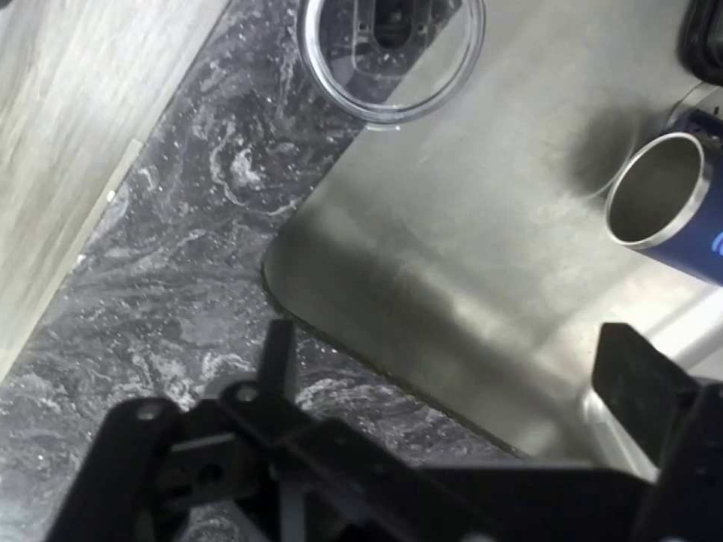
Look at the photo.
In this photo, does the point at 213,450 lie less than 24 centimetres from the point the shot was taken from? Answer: Yes
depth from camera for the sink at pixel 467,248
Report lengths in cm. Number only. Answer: 49.0
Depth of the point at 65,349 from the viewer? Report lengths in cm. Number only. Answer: 37.1
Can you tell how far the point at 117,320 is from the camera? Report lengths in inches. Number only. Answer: 14.1
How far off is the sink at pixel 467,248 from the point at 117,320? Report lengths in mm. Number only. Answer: 290
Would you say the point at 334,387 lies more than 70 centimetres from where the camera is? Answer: No
